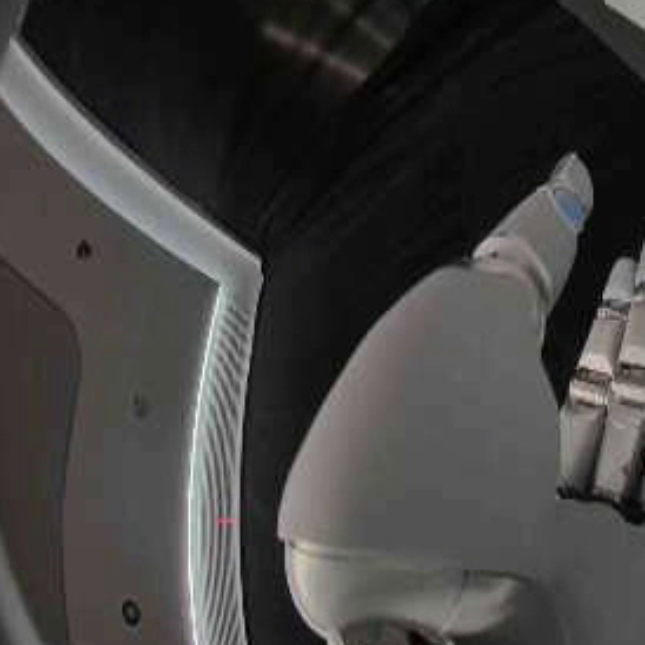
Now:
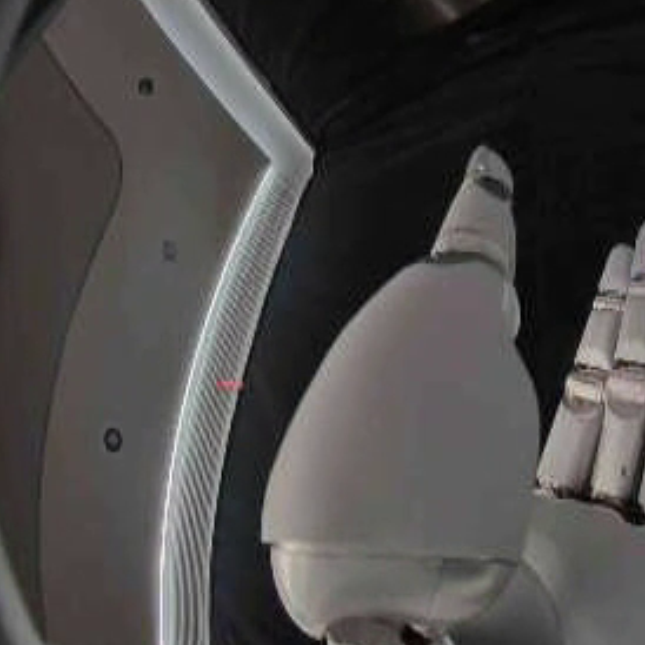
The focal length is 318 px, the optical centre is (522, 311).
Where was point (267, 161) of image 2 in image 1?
[215, 285]
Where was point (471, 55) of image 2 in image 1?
[389, 110]
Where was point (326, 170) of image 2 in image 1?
[275, 274]
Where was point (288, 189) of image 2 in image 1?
[242, 306]
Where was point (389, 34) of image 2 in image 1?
[305, 118]
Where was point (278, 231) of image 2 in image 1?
[242, 350]
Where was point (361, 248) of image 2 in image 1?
[323, 338]
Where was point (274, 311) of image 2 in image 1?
[255, 430]
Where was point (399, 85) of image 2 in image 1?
[326, 165]
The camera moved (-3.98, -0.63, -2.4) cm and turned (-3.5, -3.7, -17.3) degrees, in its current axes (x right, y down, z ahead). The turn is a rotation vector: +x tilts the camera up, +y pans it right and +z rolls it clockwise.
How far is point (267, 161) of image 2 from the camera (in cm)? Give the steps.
Same point in image 1: (215, 285)
Lens distortion: too large to triangulate
Depth ≈ 120.4 cm
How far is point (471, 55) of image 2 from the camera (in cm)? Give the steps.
Same point in image 1: (389, 110)
Lens distortion: too large to triangulate
Depth ≈ 126.1 cm
